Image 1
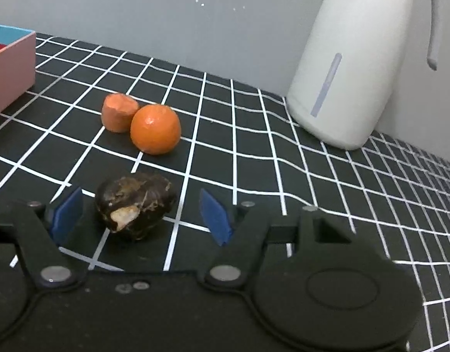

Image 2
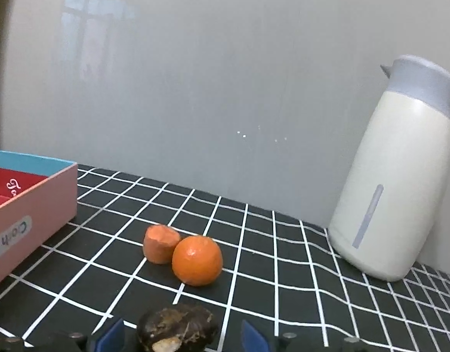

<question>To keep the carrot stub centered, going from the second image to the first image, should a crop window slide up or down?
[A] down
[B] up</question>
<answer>B</answer>
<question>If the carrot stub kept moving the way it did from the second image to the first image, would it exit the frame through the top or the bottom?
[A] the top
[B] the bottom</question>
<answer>A</answer>
